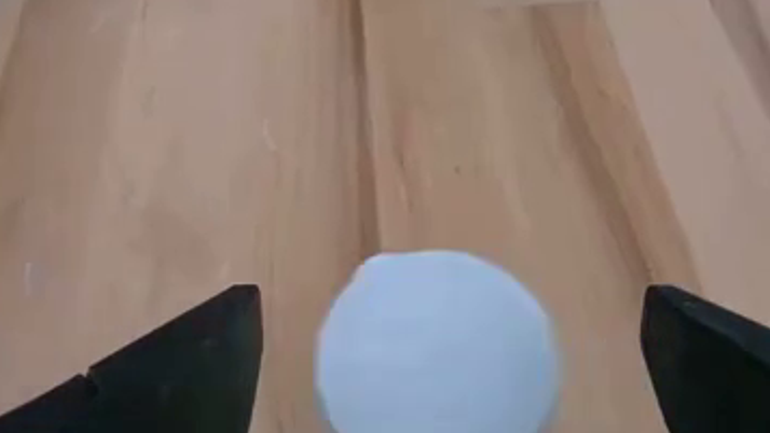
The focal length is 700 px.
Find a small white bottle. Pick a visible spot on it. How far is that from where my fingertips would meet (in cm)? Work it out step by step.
Where the fingertips would meet: pixel (460, 311), depth ≈ 10.9 cm
Small white bottle: pixel (436, 384), depth ≈ 10.7 cm
Forward = object depth − fingertip depth = 10.7 − 10.9 = -0.2 cm
Right of the fingertips ≈ -0.4 cm
Down from the fingertips ≈ 1.1 cm
Total distance = √(forward² + right² + down²) = √((-0.2)² + (-0.4)² + 1.1²) = 1.2 cm
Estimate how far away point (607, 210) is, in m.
0.221
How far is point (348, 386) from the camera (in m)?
0.108
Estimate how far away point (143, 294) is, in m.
0.211
